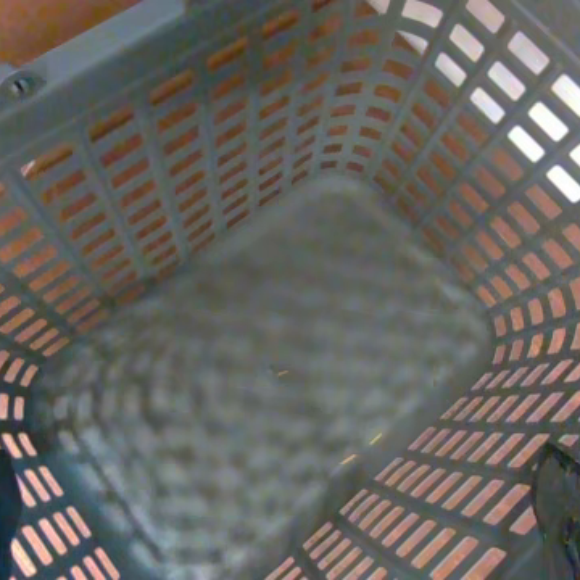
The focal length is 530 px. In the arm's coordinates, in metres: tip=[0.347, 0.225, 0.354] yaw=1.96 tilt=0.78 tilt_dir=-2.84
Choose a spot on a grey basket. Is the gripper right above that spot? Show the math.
Grey basket: pixel (530, 126)
Where the gripper would land: (238, 468)
Gap right in the image ≈ 0.165 m
Gap up in the image ≈ 0.198 m
Image right, in the arm's axes = (cos(yaw), sin(yaw)) = (cos(1.96), sin(1.96)) = (-0.379, 0.925)
Image up, in the arm's axes = (-sin(yaw), cos(yaw)) = (-0.925, -0.379)
Move = gap right × image right + gap up × image up = 0.165 × (-0.379, 0.925) + 0.198 × (-0.925, -0.379) = (-0.246, 0.078) m
Target = tip + move = (0.347, 0.225) + (-0.246, 0.078) = (0.101, 0.303) m
Length of the move = √((-0.246)² + 0.078²) = 0.258 m
Lined up (within 0.02 m)? 0.258 ≥ 0.02, so no
